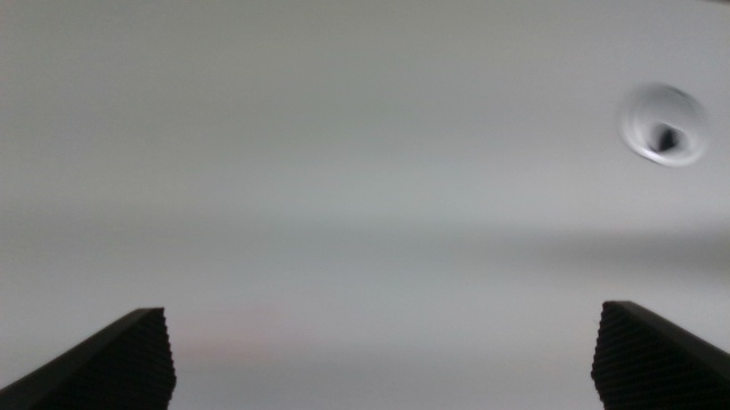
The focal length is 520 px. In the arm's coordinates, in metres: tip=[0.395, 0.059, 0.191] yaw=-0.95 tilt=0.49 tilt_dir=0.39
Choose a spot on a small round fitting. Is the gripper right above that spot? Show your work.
Small round fitting: at (662, 126)
Going straight down, the gripper lands at: (336, 296)
Offset right in the picture ≈ 0.218 m
Offset up in the picture ≈ 0.113 m
Picture right, in the arm's axes = (cos(yaw), sin(yaw)) = (cos(-0.95), sin(-0.95)) = (0.582, -0.813)
Picture up, in the arm's axes = (-sin(yaw), cos(yaw)) = (0.813, 0.582)
Move = offset right · picture right + offset up · picture up = 0.218 · (0.582, -0.813) + 0.113 · (0.813, 0.582) = (0.219, -0.111) m
New position = tip + move = (0.395, 0.059) + (0.219, -0.111) = (0.614, -0.052) m
Distance to move = √(0.219² + (-0.111)²) = 0.246 m
Lined up (within 0.02 m)? 0.246 ≥ 0.02, so no
